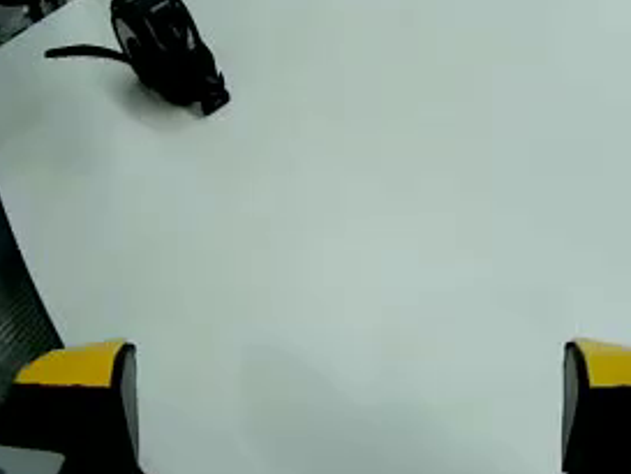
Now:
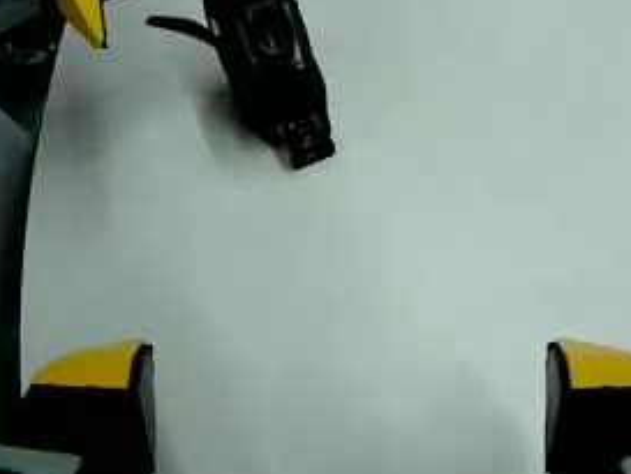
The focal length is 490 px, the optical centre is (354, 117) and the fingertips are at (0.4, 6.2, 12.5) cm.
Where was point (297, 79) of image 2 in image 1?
[193, 56]
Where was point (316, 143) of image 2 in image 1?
[218, 93]
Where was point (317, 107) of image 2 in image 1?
[211, 72]
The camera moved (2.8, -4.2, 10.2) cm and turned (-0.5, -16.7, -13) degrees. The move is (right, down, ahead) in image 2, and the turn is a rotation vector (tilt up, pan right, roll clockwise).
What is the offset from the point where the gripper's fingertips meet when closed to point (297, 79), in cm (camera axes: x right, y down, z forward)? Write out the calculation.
Match in image 1: (193, 56)
Lens distortion: too large to triangulate
Depth by eye ≈ 24.7 cm
Right of the camera = (x − centre x) × depth ÷ focal length = (297 − 354) × 24.7 ÷ 490 = -2.9 cm
Down from the camera = (y − centre y) × depth ÷ focal length = (79 − 117) × 24.7 ÷ 490 = -1.9 cm
Offset = (right, down, depth) − fingertips = (-2.9, -1.9, 24.7) − (0.4, 6.2, 12.5) = (-3.3, -8.1, 12.2) cm
Between the fingers? no
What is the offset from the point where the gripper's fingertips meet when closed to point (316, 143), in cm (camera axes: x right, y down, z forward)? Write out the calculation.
Match in image 1: (218, 93)
Lens distortion: small
Corrected for the turn = (218, 93) rotated by (0.5, 16.7, 13) degrees = (372, 77)
Shift in y = 77 − 143 = -66 px
Pixels from centre = 77 − 117 = -40 px
Depth = (focal length × move down − pixels from centre × move ahead) ÷ shift = (490 × (-4.2) − (-40) × 10.2) ÷ (-66) = (-2058 − (-408)) ÷ (-66) = -1650 ÷ (-66) = 25.0 cm
Right of the camera = (x − centre x) × depth ÷ focal length = (316 − 354) × 25.0 ÷ 490 = -1.9 cm
Down from the camera = (y − centre y) × depth ÷ focal length = (143 − 117) × 25.0 ÷ 490 = 1.3 cm
Offset = (right, down, depth) − fingertips = (-1.9, 1.3, 25.0) − (0.4, 6.2, 12.5) = (-2.3, -4.9, 12.5) cm
Between the fingers? no
